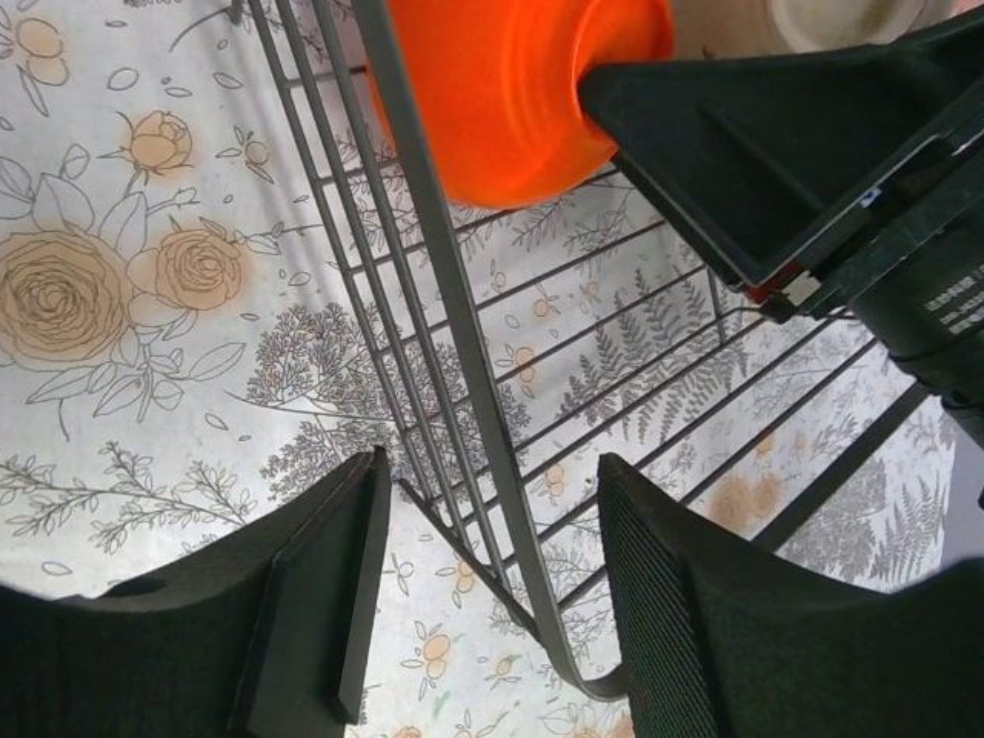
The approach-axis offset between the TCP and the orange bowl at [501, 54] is 10.3 cm.
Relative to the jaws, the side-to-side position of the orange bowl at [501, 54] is 0.3 cm right.
